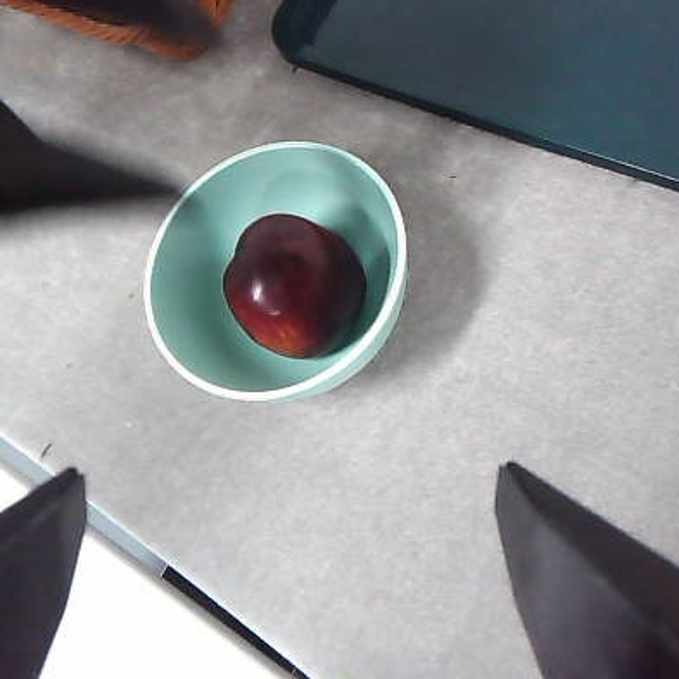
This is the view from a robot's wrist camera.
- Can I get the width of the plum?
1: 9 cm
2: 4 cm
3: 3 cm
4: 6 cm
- 4
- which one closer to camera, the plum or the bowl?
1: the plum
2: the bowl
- 1
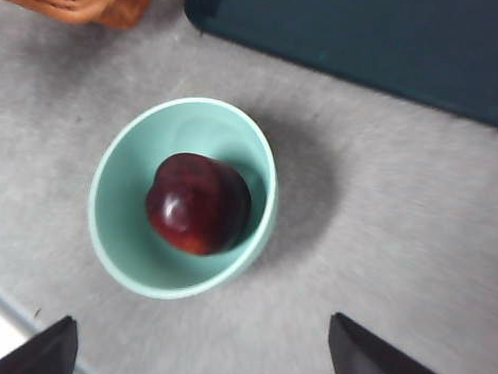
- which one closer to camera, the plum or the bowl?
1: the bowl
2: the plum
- 2
